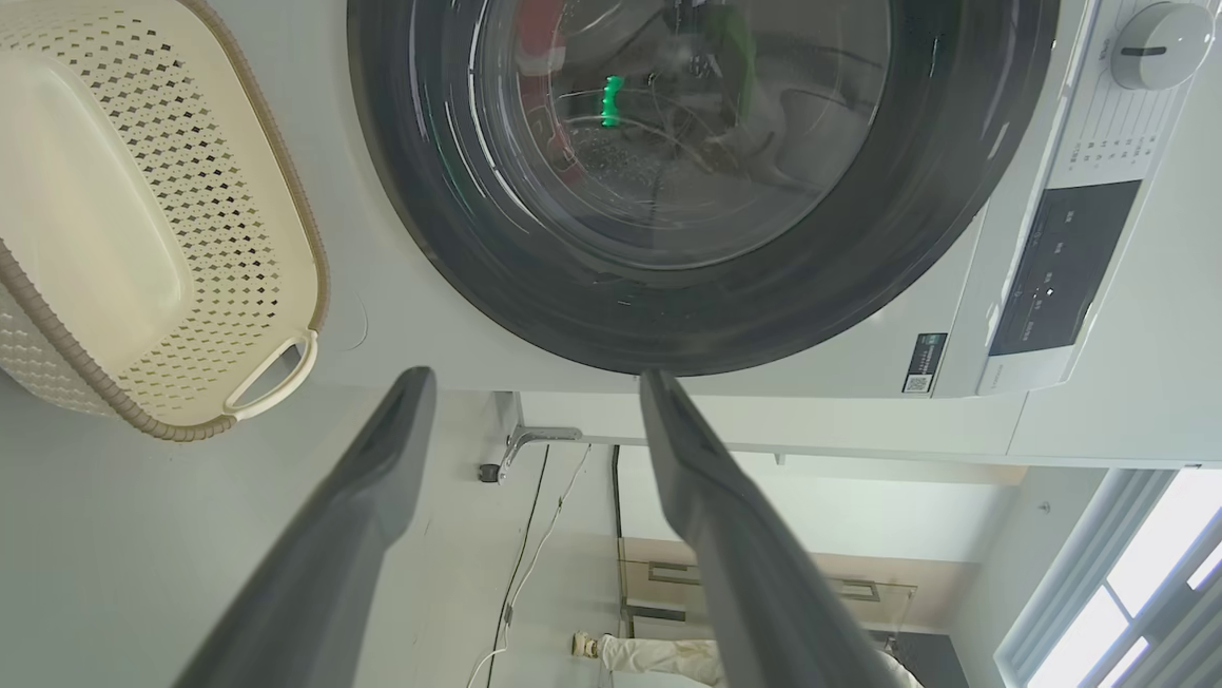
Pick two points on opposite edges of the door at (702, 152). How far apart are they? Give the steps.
True size ≈ 43.6 cm
Opposite edges: (370, 152), (1014, 152)
Size in the image = 1014 - 370 = 644 px
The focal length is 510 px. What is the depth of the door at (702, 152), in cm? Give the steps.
Distance from the camera = focal length · true size / size in the image = 510 · 43.6 / 644 = 34.5 cm
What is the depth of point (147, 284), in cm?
43.3
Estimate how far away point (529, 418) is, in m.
1.37
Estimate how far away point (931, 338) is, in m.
0.40
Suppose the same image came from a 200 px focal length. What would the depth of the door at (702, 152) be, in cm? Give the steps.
Distance from the camera = focal length · true size / size in the image = 200 · 43.6 / 644 = 13.5 cm
